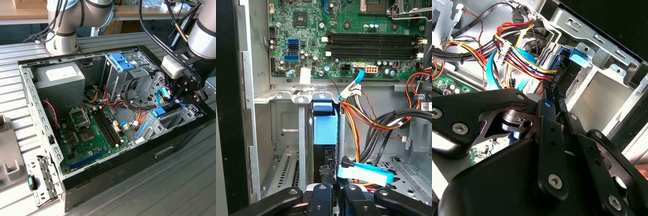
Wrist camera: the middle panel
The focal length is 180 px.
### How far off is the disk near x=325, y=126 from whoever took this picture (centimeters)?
16.0 centimeters

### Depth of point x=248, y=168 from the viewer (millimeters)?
150 millimeters

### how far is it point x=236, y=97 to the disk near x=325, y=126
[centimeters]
7.7 centimeters

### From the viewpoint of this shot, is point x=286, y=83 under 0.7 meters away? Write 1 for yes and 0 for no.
1

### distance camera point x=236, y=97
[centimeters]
13.5 centimeters

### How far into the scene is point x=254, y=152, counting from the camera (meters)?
0.151 meters

